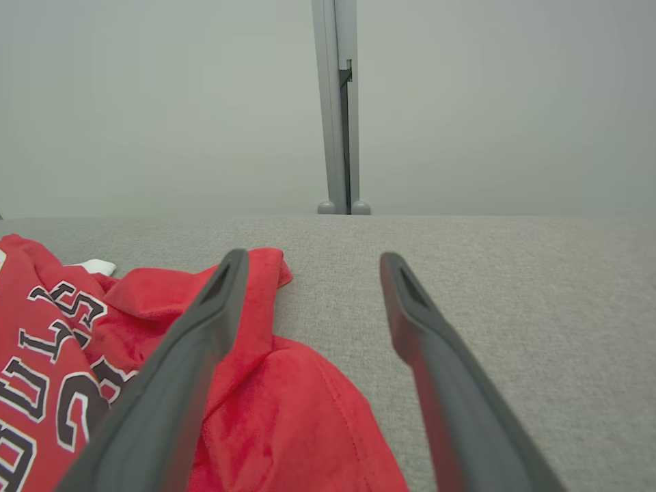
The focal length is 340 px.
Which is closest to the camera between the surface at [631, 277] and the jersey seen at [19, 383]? The jersey seen at [19, 383] is nearer the lens.
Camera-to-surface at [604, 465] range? Approximately 151 millimetres.
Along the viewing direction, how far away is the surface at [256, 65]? Close to 562 millimetres.
